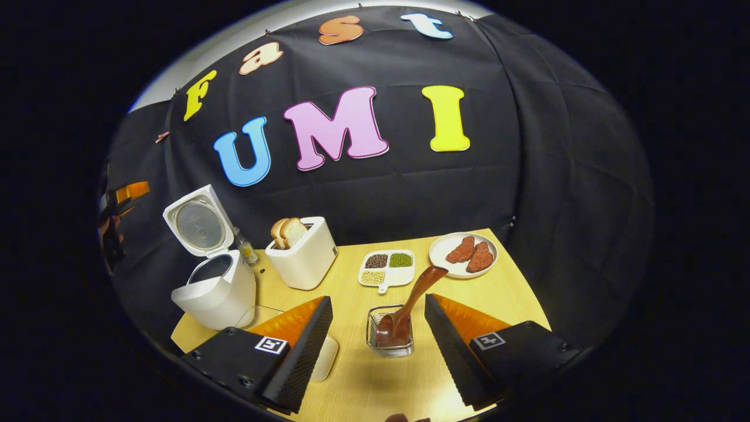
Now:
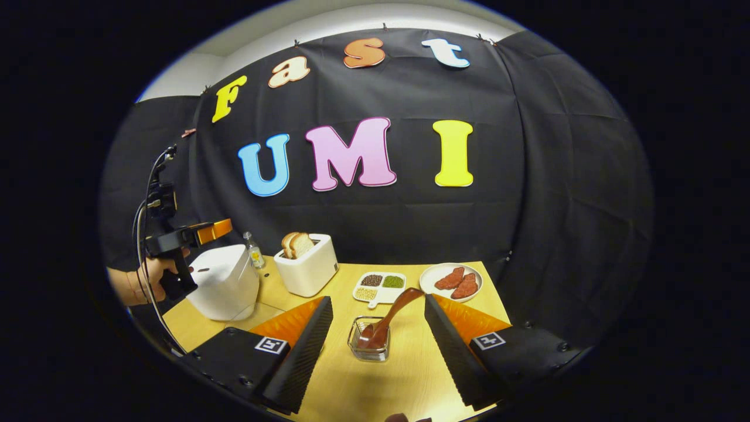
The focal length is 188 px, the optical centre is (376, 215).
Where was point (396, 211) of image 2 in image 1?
[391, 183]
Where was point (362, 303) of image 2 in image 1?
[371, 289]
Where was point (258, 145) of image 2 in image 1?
[233, 134]
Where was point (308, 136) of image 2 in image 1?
[286, 115]
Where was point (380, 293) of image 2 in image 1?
[388, 274]
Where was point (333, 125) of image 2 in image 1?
[312, 100]
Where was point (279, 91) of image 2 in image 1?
[251, 77]
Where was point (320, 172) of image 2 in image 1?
[303, 150]
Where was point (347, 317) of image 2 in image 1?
[357, 307]
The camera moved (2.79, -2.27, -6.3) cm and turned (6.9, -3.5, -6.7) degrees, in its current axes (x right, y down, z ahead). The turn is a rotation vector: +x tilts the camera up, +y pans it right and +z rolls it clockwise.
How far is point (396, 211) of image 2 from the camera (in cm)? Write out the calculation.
Match in image 1: (391, 183)
Lens distortion: small
Without the rotation = (391, 183) rotated by (-6.9, 3.5, 6.7) degrees = (405, 208)
Shift in x = 405 - 396 = 9 px, too small to triangulate
Depth ≈ 73.5 cm
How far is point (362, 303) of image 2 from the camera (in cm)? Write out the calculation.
Match in image 1: (371, 289)
Lens distortion: too large to triangulate
Depth ≈ 49.1 cm
